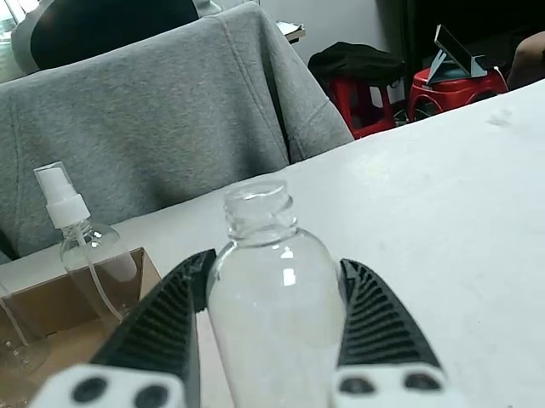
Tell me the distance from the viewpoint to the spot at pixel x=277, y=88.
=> 50.9 centimetres
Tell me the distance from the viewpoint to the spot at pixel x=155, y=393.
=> 7.2 centimetres
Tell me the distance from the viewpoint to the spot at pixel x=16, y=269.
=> 47.7 centimetres
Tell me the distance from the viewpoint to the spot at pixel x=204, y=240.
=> 40.8 centimetres
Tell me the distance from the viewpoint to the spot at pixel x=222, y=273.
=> 11.9 centimetres
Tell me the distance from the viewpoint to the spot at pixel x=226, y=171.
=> 52.3 centimetres
